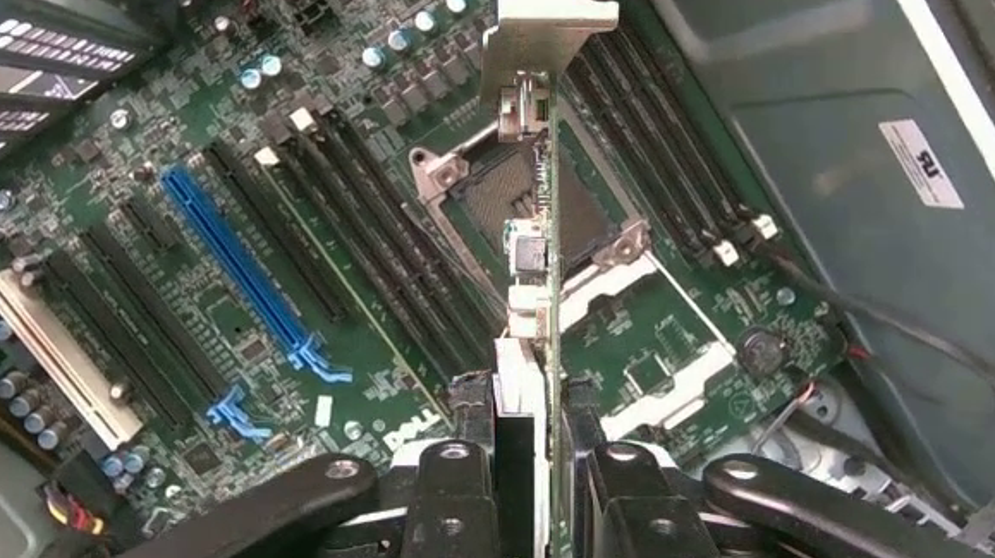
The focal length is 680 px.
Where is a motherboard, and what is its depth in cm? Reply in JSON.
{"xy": [236, 275], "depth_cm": 28.1}
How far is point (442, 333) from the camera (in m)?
0.295
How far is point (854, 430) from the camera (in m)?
0.341
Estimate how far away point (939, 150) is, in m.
0.185
